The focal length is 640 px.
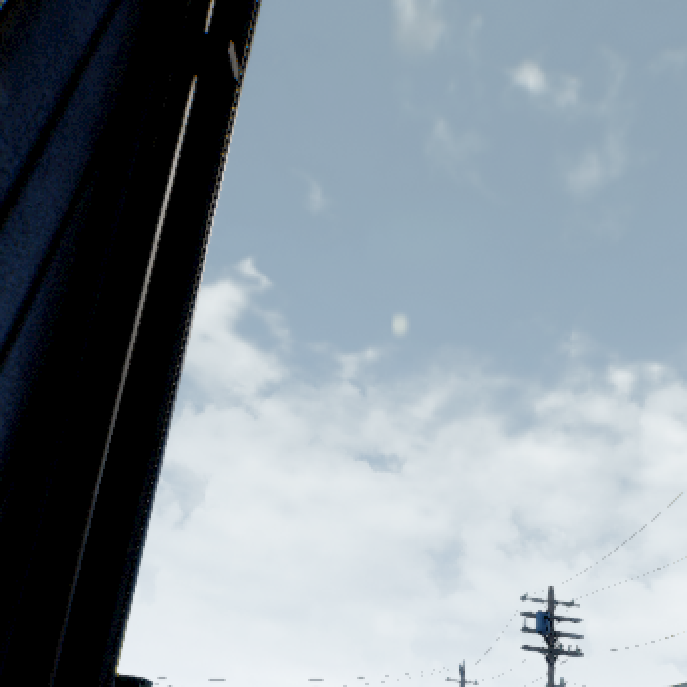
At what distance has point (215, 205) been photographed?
432 cm

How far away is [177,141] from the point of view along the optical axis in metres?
4.31

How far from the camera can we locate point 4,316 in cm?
281

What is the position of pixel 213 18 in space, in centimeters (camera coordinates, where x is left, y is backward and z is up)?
(83, -476, 208)

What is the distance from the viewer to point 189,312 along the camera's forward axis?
3982 mm

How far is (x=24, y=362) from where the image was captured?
2.97 meters

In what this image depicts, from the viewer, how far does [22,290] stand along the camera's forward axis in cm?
293

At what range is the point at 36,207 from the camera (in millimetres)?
3011

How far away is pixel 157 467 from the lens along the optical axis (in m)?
3.64

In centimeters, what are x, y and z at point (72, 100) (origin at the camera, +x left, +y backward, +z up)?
(122, -327, 106)

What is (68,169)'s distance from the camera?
10.7 ft
